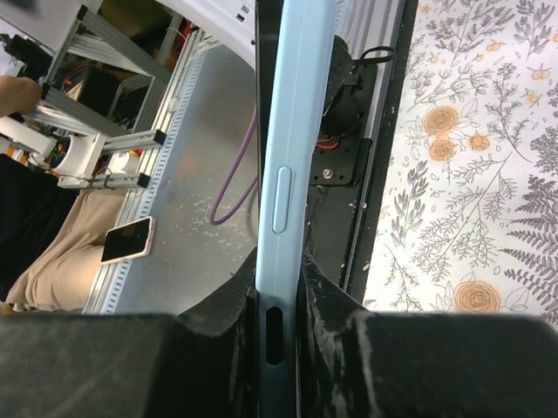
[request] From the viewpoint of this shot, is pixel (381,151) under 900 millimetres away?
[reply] yes
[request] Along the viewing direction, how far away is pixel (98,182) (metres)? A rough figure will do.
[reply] around 0.85 metres
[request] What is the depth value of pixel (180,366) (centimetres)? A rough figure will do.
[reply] around 4 centimetres
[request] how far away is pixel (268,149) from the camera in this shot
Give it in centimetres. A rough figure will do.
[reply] around 9 centimetres
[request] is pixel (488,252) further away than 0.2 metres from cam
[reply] yes
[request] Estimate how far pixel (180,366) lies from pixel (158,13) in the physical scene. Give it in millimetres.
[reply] around 3086 millimetres
